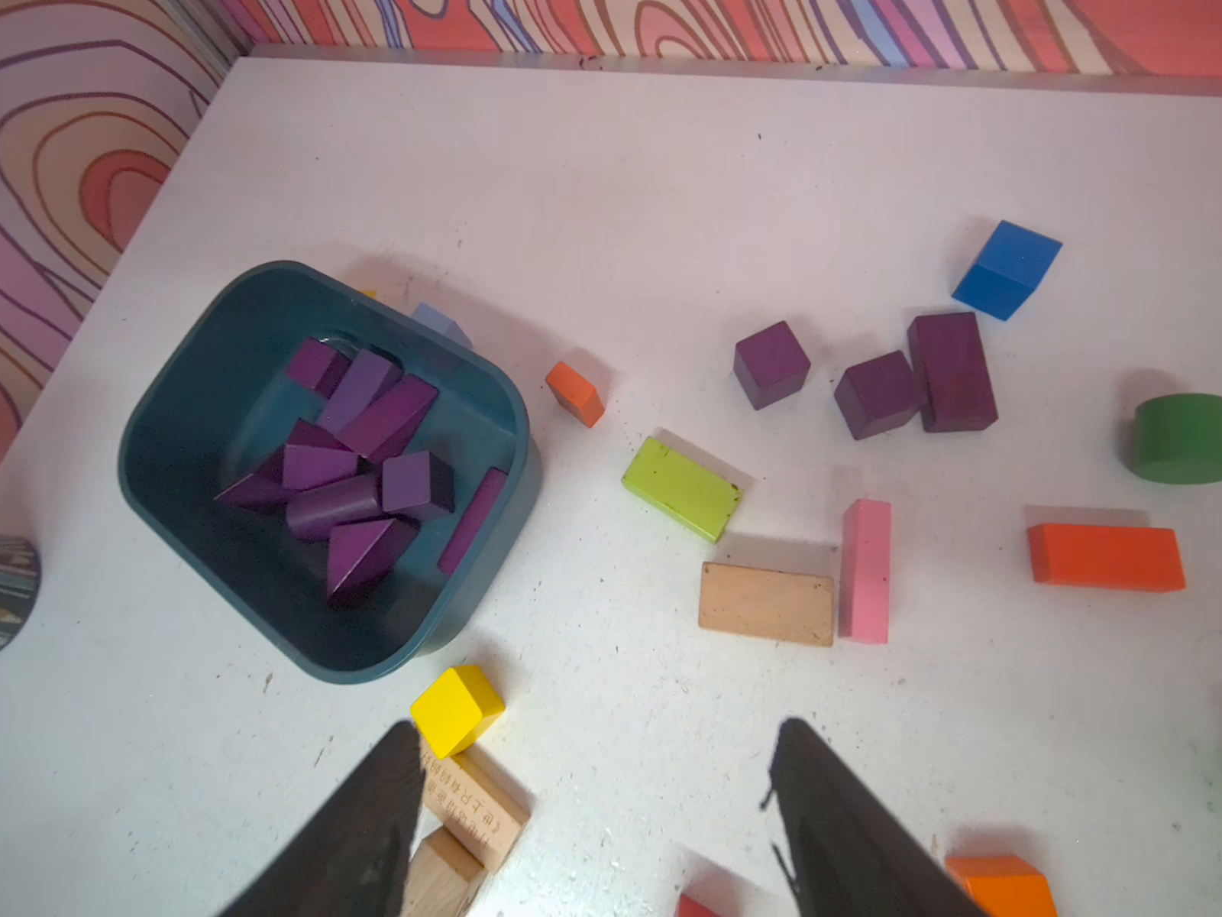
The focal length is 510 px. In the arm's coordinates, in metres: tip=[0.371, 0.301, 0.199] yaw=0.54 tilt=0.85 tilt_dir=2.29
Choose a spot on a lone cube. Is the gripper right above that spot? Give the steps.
Lone cube: pixel (771, 363)
Spot straight below the gripper: (669, 701)
Gap right in the picture ~ 0.064 m
Gap up in the picture ~ 0.160 m
Picture right, in the arm's axes = (cos(yaw), sin(yaw)) = (cos(0.54), sin(0.54)) = (0.858, 0.514)
Picture up, in the arm's axes = (-sin(yaw), cos(yaw)) = (-0.514, 0.858)
Move = gap right * picture right + gap up * picture up = 0.064 * (0.858, 0.514) + 0.160 * (-0.514, 0.858) = (-0.027, 0.170) m
New position = tip + move = (0.371, 0.301) + (-0.027, 0.170) = (0.344, 0.471) m
Length of the move = sqrt((-0.027)**2 + 0.170**2) = 0.172 m
Lined up (within 0.02 m)? 0.172 >= 0.02, so no
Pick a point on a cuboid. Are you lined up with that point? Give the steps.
Cuboid: pixel (950, 372)
Spot straight below the gripper: (669, 701)
Gap right in the picture ~ 0.157 m
Gap up in the picture ~ 0.152 m
Picture right, in the arm's axes = (cos(yaw), sin(yaw)) = (cos(0.54), sin(0.54)) = (0.858, 0.514)
Picture up, in the arm's axes = (-sin(yaw), cos(yaw)) = (-0.514, 0.858)
Move = gap right * picture right + gap up * picture up = 0.157 * (0.858, 0.514) + 0.152 * (-0.514, 0.858) = (0.057, 0.211) m
New position = tip + move = (0.371, 0.301) + (0.057, 0.211) = (0.428, 0.512) m
Length of the move = sqrt(0.057**2 + 0.211**2) = 0.219 m
Lined up (within 0.02 m)? 0.219 >= 0.02, so no
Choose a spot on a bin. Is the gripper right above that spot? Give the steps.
Bin: pixel (132, 461)
Spot straight below the gripper: (669, 701)
Gap right in the picture ~ -0.310 m
Gap up in the picture ~ 0.122 m
Picture right, in the arm's axes = (cos(yaw), sin(yaw)) = (cos(0.54), sin(0.54)) = (0.858, 0.514)
Picture up, in the arm's axes = (-sin(yaw), cos(yaw)) = (-0.514, 0.858)
Move = gap right * picture right + gap up * picture up = -0.310 * (0.858, 0.514) + 0.122 * (-0.514, 0.858) = (-0.329, -0.055) m
New position = tip + move = (0.371, 0.301) + (-0.329, -0.055) = (0.042, 0.246) m
Length of the move = sqrt((-0.329)**2 + (-0.055)**2) = 0.334 m
Lined up (within 0.02 m)? 0.334 >= 0.02, so no
